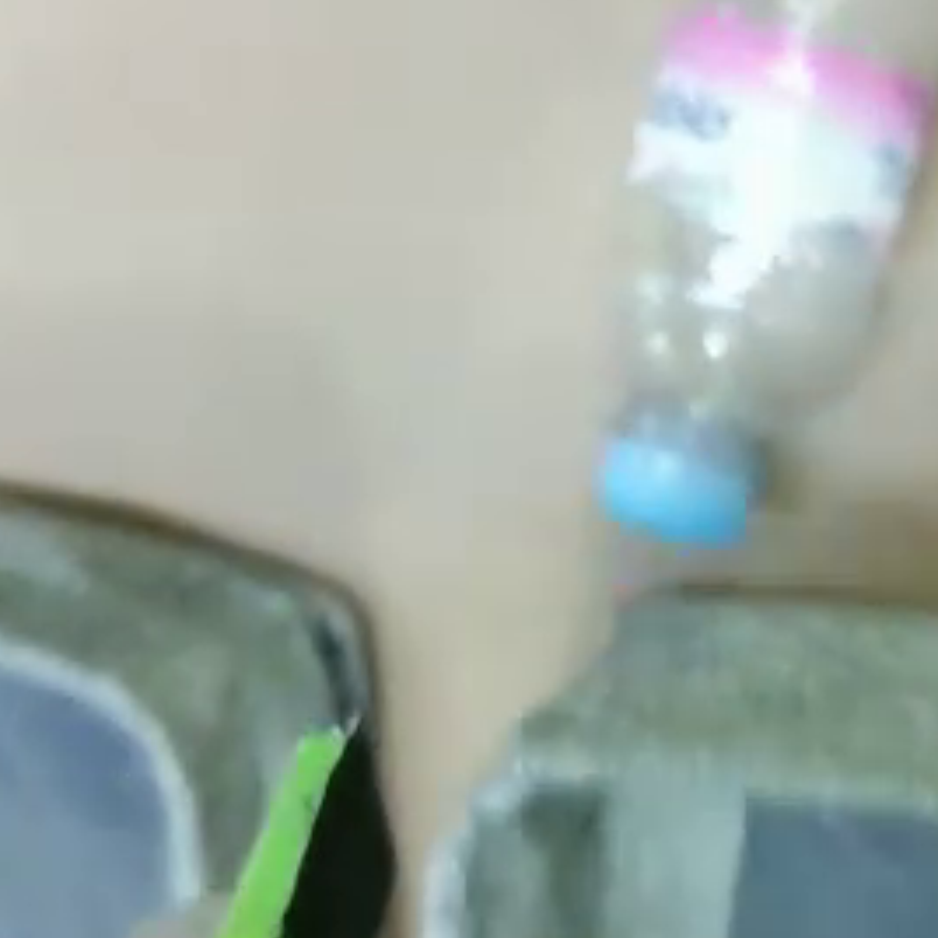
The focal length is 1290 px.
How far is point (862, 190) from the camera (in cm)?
22.9
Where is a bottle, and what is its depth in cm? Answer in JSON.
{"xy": [785, 138], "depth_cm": 22.5}
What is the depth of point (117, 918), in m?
0.354
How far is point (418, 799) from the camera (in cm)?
32.2
